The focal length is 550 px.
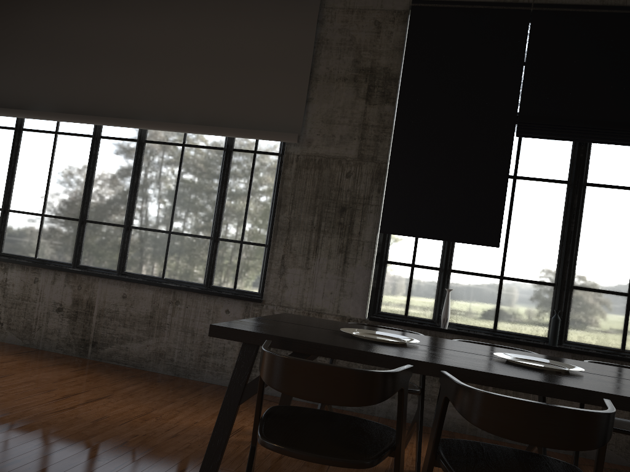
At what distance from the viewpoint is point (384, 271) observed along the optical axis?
228 inches

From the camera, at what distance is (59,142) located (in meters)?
6.74

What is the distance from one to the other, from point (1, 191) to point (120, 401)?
3689 millimetres

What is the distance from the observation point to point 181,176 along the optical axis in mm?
6362

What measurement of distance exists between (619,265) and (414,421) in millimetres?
2676

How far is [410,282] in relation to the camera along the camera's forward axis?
5.72 m

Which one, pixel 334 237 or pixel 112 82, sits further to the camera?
pixel 112 82

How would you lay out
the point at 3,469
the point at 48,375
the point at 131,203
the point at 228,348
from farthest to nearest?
the point at 131,203, the point at 228,348, the point at 48,375, the point at 3,469

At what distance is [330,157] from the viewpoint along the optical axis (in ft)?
19.3

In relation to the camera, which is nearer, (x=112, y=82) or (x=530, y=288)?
(x=530, y=288)

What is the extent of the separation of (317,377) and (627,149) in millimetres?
4575

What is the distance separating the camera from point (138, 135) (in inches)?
256

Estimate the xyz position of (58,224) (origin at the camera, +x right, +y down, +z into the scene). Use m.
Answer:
(-3.14, -0.36, 6.67)

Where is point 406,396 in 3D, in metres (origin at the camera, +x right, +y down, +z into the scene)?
(0.44, 0.69, 2.64)

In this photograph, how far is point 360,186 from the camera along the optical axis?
580 centimetres

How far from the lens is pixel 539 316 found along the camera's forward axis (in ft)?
17.8

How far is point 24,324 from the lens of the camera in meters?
6.56

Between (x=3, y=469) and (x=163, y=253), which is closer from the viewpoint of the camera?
(x=3, y=469)

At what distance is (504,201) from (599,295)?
1.29m

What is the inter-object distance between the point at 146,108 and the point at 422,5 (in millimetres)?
3299

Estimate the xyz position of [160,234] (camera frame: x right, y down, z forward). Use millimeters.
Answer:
(-1800, -223, 6368)

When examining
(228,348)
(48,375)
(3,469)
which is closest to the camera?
(3,469)

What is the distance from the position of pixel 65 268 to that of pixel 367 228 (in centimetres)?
359
